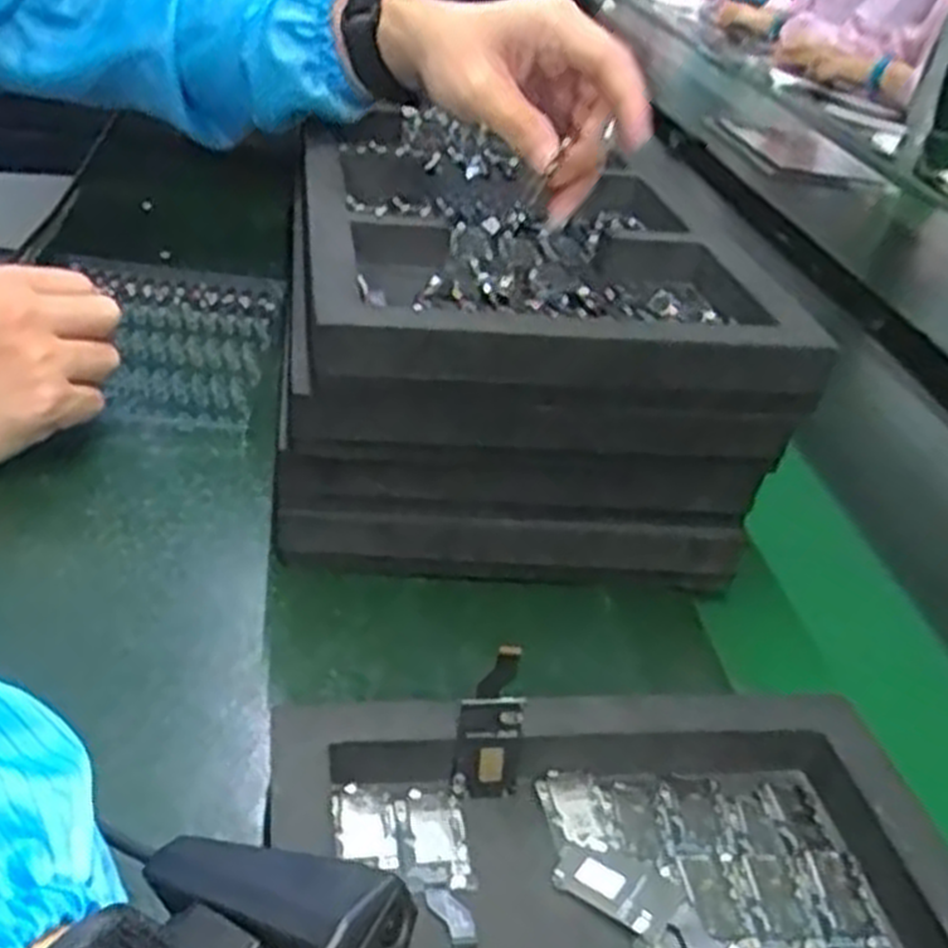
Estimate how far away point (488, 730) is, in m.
0.346
